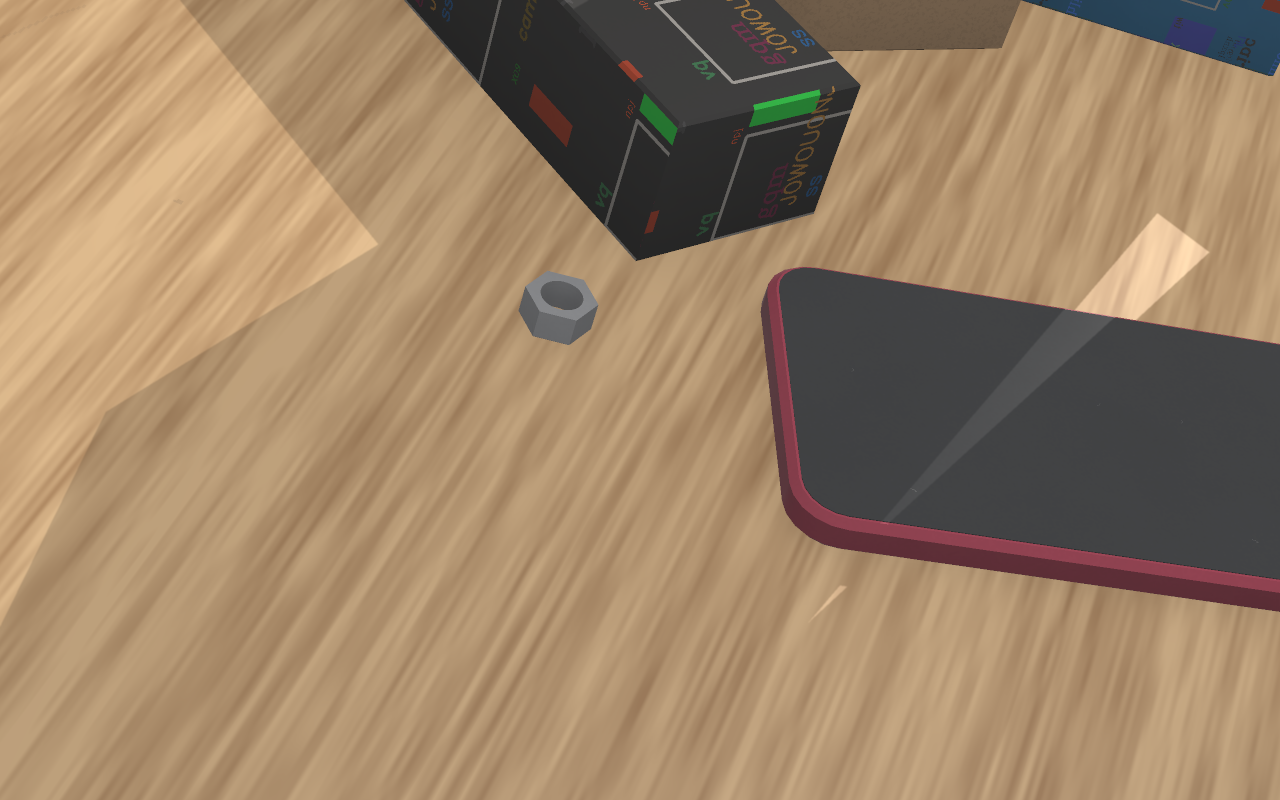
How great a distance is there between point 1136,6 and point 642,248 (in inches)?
6.95

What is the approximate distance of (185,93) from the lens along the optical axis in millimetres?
550

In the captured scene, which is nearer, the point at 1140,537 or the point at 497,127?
the point at 1140,537

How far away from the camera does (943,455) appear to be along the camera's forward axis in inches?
20.13

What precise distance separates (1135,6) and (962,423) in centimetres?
17.7

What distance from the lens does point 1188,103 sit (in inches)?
25.26

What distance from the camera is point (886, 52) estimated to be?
62.6cm

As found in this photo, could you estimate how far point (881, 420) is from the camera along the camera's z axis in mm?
515

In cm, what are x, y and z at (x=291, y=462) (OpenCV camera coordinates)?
(-6.3, 1.1, 47.9)

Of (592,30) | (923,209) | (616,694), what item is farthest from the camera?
(923,209)

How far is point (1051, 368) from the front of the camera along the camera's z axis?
21.23 inches

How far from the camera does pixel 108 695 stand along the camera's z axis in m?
0.430

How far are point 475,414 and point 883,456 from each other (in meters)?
0.078

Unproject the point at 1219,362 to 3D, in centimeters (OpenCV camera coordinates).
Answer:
(12.1, -0.8, 55.5)

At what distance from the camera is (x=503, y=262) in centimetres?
53.5

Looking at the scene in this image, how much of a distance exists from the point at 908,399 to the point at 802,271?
3.9 centimetres

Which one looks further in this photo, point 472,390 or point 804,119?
point 804,119
